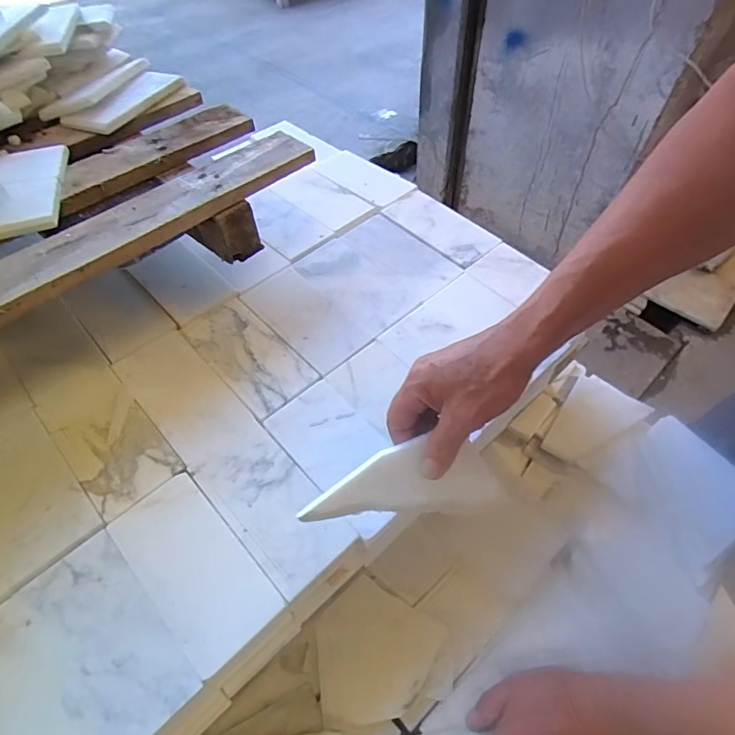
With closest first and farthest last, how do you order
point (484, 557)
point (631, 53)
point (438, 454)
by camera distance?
point (438, 454), point (484, 557), point (631, 53)

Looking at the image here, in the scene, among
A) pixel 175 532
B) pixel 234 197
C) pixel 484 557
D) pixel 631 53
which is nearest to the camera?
pixel 175 532

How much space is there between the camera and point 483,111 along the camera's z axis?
152.7cm

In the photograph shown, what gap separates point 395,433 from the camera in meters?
0.362

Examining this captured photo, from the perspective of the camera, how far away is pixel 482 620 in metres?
0.501

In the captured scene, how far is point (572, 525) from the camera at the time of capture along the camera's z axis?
566mm

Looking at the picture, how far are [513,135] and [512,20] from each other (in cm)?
30.4

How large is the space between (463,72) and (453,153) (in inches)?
10.10

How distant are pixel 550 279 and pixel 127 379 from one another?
40.8 cm

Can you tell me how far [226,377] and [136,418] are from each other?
0.092m

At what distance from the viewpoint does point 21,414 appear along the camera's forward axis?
1.510 ft

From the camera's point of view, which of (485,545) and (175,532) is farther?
(485,545)

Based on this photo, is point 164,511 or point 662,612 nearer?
point 164,511

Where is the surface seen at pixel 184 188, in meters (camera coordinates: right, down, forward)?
(-0.176, -0.171, 0.454)

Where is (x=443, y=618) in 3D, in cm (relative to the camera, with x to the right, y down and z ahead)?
(8.1, 26.7, 50.5)

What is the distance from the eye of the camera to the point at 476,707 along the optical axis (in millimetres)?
431

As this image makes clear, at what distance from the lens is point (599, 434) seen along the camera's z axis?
24.46 inches

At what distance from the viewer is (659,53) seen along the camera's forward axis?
1113 mm

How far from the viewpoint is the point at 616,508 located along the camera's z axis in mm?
572

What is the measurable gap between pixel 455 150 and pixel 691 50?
73.4cm

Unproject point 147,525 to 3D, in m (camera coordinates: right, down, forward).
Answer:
(-0.184, 0.132, 0.395)

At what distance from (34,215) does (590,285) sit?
46.8cm

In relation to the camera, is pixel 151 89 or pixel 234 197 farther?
pixel 151 89
